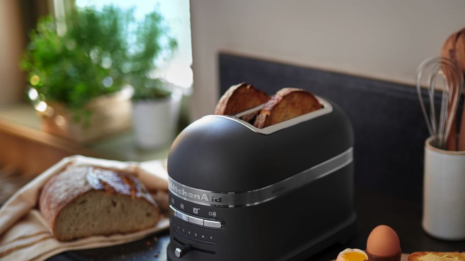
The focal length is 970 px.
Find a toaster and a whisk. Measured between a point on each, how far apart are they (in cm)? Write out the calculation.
Toaster: at (259, 196), depth: about 127.1 cm
Whisk: at (447, 95), depth: about 145.9 cm
Difference across the image: about 31.4 cm
Depth difference = 145.9 - 127.1 = 18.8 cm
Straight-line distance = sqrt(difference across the image^2 + depth difference^2) = sqrt(31.4^2 + 18.8^2) = 36.6 cm
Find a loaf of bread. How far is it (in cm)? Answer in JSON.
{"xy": [96, 204], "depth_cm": 144.2}
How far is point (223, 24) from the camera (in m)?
1.719
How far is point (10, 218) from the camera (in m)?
1.457
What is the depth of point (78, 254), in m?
1.421
